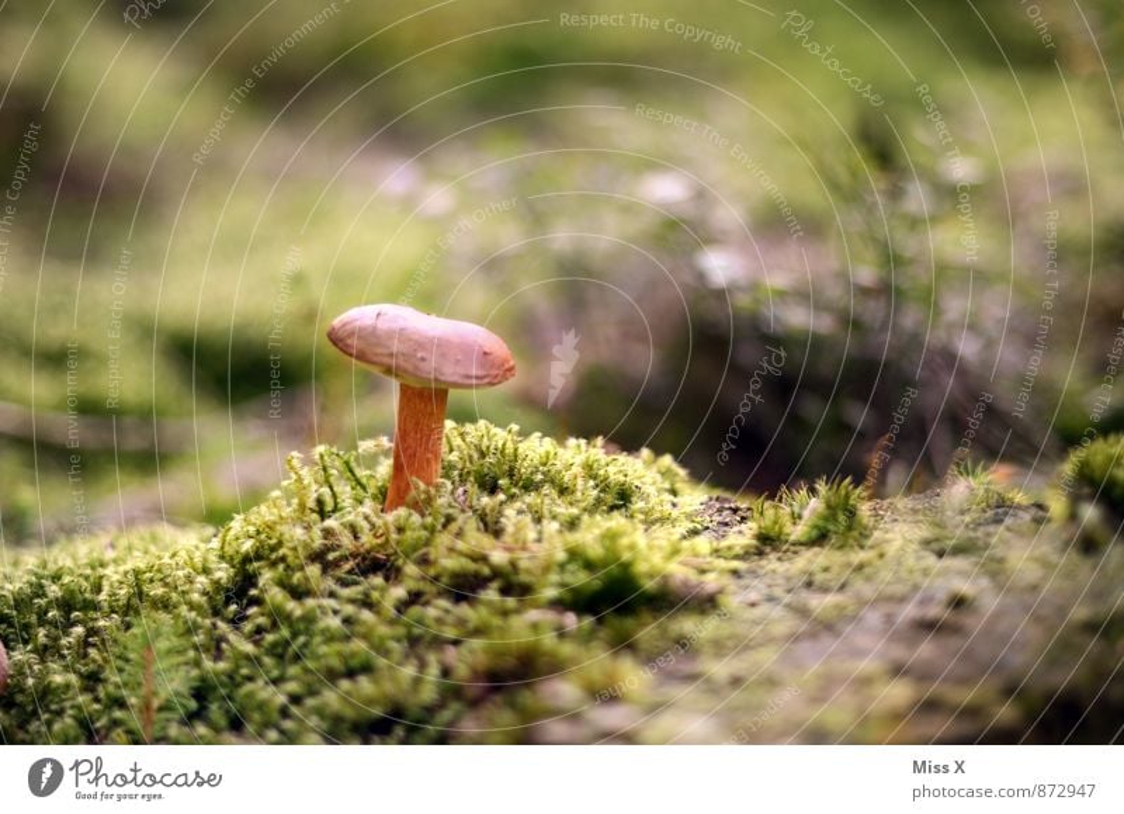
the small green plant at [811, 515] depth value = 45.1 cm.
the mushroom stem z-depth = 44.2 cm.
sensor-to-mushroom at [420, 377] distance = 41.5 cm.
